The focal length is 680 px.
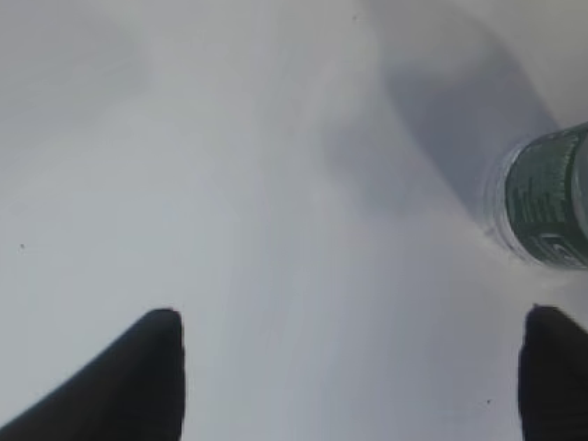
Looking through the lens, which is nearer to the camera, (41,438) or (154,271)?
(41,438)

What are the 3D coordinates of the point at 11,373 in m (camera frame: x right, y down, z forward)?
(-0.106, 0.057, 0.275)

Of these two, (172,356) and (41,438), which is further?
(172,356)

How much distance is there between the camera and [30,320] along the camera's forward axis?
0.276 metres

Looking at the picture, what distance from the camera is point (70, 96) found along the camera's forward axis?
279 mm

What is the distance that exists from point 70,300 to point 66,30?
0.107 m

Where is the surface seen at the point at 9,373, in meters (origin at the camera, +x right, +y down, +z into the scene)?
(-0.107, 0.057, 0.274)

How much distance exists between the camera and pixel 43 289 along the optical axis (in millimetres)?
276

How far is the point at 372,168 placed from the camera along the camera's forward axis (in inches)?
11.49

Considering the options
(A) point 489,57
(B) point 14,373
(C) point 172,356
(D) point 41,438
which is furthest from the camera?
(A) point 489,57

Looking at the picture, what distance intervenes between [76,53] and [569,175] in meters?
0.194

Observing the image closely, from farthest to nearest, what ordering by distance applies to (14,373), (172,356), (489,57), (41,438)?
(489,57) > (14,373) > (172,356) > (41,438)

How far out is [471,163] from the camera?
29.7 centimetres

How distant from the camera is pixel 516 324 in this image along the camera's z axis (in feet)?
0.976

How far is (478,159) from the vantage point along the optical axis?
0.297 m

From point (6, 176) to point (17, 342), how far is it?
0.209 ft

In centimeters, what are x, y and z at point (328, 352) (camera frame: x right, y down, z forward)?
(1.5, 5.4, 28.8)

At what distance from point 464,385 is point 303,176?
0.368 feet

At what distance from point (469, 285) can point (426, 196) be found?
43 mm

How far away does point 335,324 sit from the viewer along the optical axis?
0.288 meters

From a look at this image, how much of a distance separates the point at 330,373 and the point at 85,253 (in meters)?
0.109

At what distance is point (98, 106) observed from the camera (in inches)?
11.03
